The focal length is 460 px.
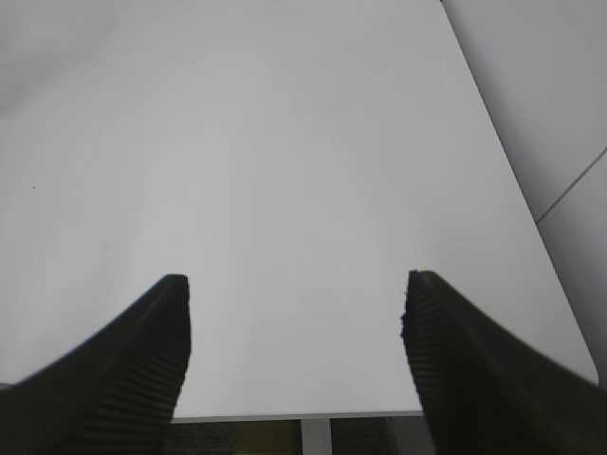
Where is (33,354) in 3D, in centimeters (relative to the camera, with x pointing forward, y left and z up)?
(32.3, 18.7, -10.0)

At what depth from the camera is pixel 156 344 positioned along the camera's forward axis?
0.094 m

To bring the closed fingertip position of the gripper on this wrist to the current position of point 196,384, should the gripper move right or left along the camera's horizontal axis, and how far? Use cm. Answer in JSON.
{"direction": "left", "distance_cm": 7.5}

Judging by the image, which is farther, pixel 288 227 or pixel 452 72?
pixel 452 72

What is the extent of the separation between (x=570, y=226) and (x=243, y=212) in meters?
0.297

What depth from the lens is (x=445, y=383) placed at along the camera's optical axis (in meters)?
0.095

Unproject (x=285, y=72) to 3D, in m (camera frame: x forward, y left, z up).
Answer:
(0.546, 0.025, 0.161)

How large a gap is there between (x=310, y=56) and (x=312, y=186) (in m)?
0.205

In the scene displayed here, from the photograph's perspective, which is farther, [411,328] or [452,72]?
[452,72]

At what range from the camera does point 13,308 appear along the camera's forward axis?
34.0cm

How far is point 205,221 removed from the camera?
40.8cm

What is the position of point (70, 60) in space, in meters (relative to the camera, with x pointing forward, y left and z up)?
(0.509, 0.255, 0.163)

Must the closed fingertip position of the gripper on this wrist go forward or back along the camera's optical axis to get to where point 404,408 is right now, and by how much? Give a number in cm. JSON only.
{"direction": "forward", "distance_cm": 21.7}

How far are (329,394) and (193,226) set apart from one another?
17.9cm

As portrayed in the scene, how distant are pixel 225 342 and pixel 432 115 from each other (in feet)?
1.138

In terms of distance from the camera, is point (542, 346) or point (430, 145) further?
point (430, 145)

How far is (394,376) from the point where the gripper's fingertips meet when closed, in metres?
0.259

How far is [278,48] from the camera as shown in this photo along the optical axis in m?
0.571

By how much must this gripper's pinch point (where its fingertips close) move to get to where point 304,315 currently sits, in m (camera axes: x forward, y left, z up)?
(0.248, 0.000, -0.058)

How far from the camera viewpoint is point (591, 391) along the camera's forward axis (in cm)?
6.9

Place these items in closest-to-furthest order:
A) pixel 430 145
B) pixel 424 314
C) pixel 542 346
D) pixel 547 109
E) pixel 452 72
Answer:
pixel 424 314 → pixel 542 346 → pixel 547 109 → pixel 430 145 → pixel 452 72

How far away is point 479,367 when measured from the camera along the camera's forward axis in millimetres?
78

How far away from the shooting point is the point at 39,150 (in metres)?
0.430

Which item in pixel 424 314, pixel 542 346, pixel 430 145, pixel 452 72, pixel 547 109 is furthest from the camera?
pixel 452 72

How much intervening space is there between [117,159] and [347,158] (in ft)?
0.729

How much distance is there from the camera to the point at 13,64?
0.493 meters

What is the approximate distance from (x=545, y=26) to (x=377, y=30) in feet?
0.750
